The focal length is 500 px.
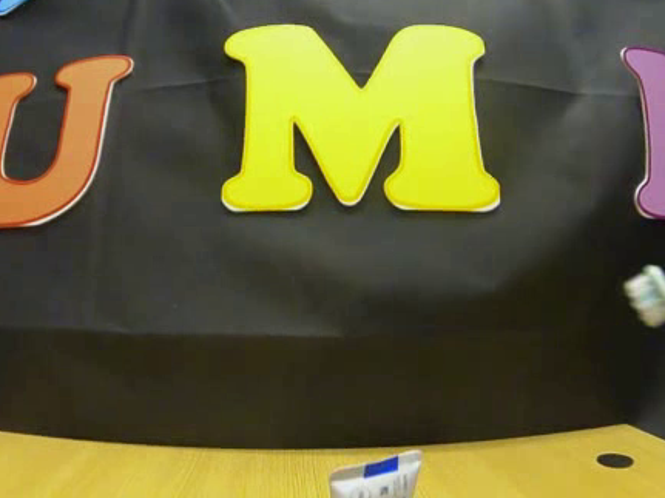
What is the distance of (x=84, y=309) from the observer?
53.5cm

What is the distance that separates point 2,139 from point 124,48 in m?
0.22

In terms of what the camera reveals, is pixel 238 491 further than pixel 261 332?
No

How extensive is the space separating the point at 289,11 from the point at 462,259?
45.4cm

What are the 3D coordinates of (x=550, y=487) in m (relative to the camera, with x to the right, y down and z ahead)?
(0.242, 0.276, 0.432)

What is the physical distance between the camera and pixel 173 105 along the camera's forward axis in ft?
1.95

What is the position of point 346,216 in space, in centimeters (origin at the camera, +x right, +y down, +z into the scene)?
(1.7, -4.4, 58.8)

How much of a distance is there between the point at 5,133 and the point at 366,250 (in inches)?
20.61

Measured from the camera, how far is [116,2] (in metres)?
0.62

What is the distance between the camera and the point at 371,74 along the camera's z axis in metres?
0.62

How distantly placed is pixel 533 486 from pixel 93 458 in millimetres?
503

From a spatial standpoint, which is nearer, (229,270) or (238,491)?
(238,491)

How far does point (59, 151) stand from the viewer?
22.24 inches

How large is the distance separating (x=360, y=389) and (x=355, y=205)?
0.823 ft

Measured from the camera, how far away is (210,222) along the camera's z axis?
1.877 ft

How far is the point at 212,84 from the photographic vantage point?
1.988ft

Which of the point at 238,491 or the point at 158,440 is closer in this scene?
the point at 238,491

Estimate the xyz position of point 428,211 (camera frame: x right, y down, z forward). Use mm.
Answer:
(117, -54, 599)

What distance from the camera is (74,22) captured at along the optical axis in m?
0.61

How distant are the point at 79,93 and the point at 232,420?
1.757ft

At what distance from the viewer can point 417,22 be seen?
2.068 ft
